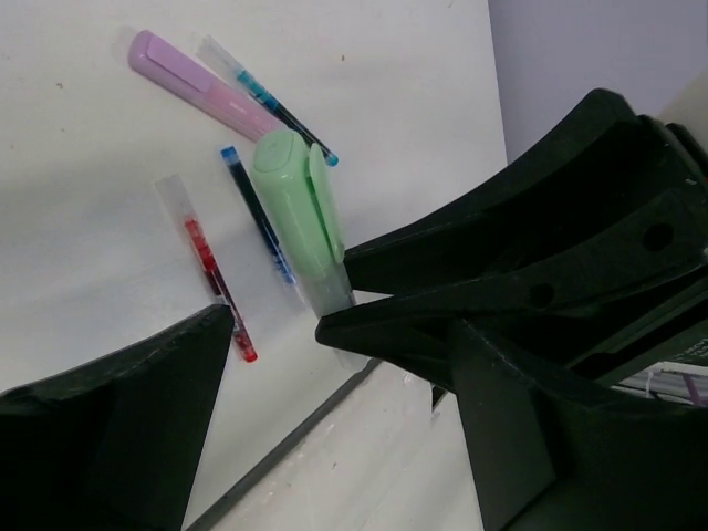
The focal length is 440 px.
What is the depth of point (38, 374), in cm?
22.0
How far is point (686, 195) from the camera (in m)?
0.110
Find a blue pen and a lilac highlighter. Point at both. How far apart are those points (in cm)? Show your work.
Blue pen: pixel (229, 155), depth ~ 29.8 cm
Lilac highlighter: pixel (153, 58), depth ~ 24.6 cm
Gap in the image plane ~ 5.1 cm
Depth gap = 29.8 - 24.6 = 5.2 cm
Total distance = sqrt(gap in the image plane**2 + depth gap**2) = sqrt(5.1**2 + 5.2**2) = 7.3 cm
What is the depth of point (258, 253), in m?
0.325
